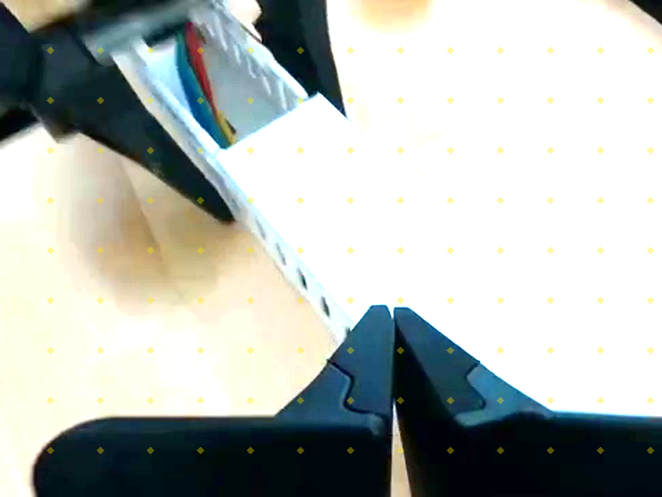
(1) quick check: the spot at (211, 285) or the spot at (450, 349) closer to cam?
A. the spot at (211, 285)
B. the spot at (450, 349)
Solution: B. the spot at (450, 349)
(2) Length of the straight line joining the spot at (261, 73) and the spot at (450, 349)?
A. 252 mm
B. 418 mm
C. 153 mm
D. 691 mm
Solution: C. 153 mm
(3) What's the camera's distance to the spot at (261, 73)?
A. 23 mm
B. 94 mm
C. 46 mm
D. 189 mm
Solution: D. 189 mm
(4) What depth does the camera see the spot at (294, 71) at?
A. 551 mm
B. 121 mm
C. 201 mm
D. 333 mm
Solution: C. 201 mm
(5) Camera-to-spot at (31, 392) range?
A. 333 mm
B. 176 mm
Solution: B. 176 mm
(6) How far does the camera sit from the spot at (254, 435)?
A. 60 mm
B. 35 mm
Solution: B. 35 mm
